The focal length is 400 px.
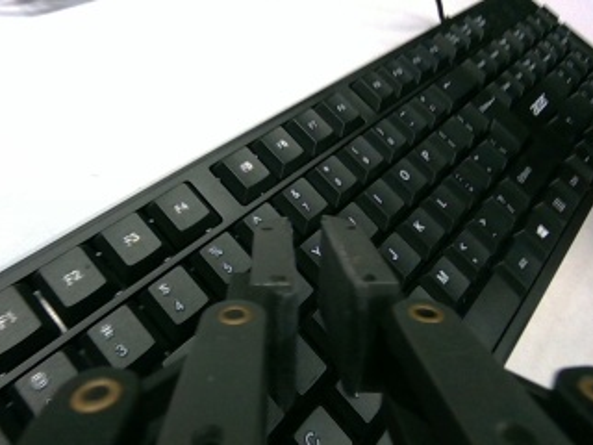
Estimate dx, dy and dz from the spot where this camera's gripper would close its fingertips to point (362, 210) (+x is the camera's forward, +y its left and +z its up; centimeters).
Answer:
(3.9, -2.2, 1.2)

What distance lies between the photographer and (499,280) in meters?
0.161

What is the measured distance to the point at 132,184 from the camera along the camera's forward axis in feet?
0.496

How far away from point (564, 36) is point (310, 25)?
0.183 metres

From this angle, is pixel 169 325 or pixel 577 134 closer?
pixel 169 325

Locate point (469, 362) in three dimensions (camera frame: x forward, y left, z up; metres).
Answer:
(0.059, -0.025, -0.020)

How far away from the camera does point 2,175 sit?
136 mm

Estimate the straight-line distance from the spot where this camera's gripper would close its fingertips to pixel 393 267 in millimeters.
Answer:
46

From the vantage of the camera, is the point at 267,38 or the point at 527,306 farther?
the point at 267,38

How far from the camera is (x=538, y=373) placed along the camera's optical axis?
6.69 inches

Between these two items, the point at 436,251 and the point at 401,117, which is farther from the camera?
the point at 401,117

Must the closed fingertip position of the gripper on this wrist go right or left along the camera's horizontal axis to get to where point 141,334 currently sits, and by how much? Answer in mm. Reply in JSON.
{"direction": "left", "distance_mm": 45}

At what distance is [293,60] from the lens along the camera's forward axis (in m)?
0.217

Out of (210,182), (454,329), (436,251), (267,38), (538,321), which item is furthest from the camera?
(267,38)

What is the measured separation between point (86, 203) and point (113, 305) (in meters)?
0.051

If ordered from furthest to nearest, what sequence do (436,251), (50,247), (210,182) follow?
(436,251) → (210,182) → (50,247)

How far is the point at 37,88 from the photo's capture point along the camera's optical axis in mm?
158

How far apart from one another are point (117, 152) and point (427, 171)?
12.8 cm

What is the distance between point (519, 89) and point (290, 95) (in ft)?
0.437

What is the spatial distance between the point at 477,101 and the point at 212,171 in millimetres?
148

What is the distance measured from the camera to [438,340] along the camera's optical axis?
0.064 m

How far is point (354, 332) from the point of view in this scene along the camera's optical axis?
7.8cm

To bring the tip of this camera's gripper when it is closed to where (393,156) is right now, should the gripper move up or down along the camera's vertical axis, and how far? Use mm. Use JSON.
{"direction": "up", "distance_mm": 36}

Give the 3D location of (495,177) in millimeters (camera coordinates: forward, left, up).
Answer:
(194, -93, 21)

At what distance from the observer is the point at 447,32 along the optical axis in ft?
0.785

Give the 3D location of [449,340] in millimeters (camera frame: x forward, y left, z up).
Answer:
(64, -24, -18)
